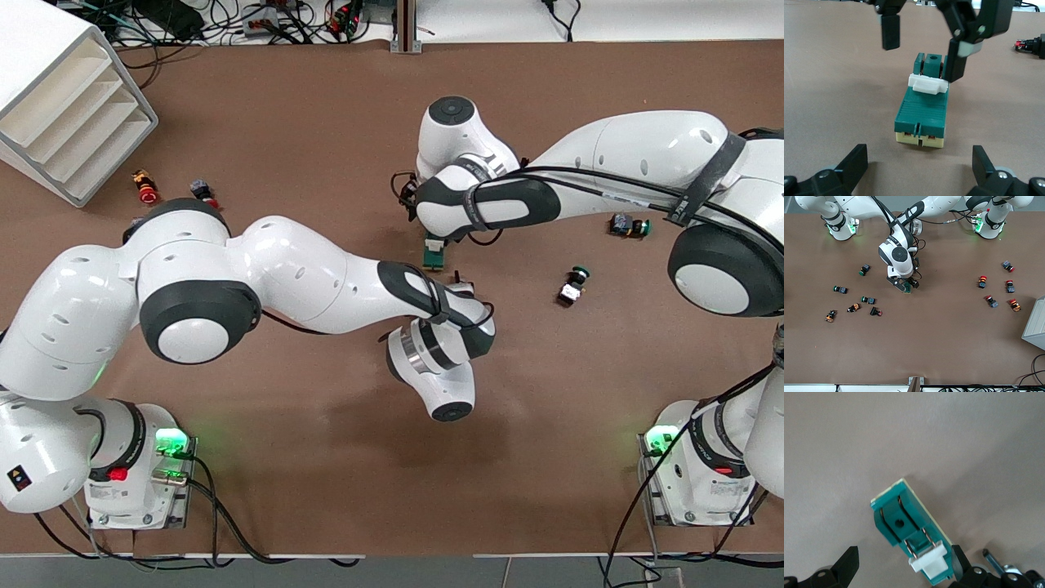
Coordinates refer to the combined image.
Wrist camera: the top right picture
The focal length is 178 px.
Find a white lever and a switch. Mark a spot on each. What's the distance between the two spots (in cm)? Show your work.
White lever: at (930, 85), depth ≈ 16.4 cm
Switch: at (922, 114), depth ≈ 15.7 cm
Gap in the image plane ≈ 2.7 cm
Depth gap = 16.4 - 15.7 = 0.7 cm
Straight-line distance = √(gap in the image plane² + depth gap²) = √(2.7² + 0.7²) = 2.8 cm
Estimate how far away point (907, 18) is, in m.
0.522
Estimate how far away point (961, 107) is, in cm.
21.0
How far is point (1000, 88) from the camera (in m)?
0.245
